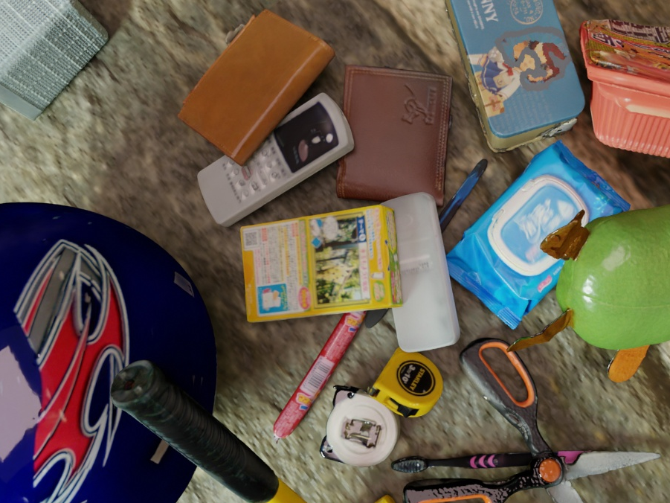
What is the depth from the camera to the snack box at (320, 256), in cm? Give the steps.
Edge pixels: (243, 271), (398, 255)
Actual size across the view ≈ 13.6 cm
Apparent size = sqrt((398 - 243)^2 + (271 - 255)^2) = 156 px
Focal length ≈ 680 px
Depth = focal length * actual size / apparent size = 680 * 13.6 / 156 = 59.3 cm
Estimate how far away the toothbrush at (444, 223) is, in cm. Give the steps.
Edge pixels: (487, 161), (366, 326)
Actual size across the view ≈ 18.7 cm
Apparent size = sqrt((487 - 366)^2 + (326 - 161)^2) = 205 px
Depth = focal length * actual size / apparent size = 680 * 18.7 / 205 = 62.0 cm
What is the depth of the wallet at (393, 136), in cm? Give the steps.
Edge pixels: (396, 69), (385, 201)
Actual size across the view ≈ 12.1 cm
Apparent size = sqrt((396 - 385)^2 + (201 - 69)^2) = 132 px
Depth = focal length * actual size / apparent size = 680 * 12.1 / 132 = 62.3 cm
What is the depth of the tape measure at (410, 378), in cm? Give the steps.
Edge pixels: (428, 358), (391, 411)
Actual size across the view ≈ 5.6 cm
Apparent size = sqrt((428 - 391)^2 + (411 - 358)^2) = 65 px
Depth = focal length * actual size / apparent size = 680 * 5.6 / 65 = 58.6 cm
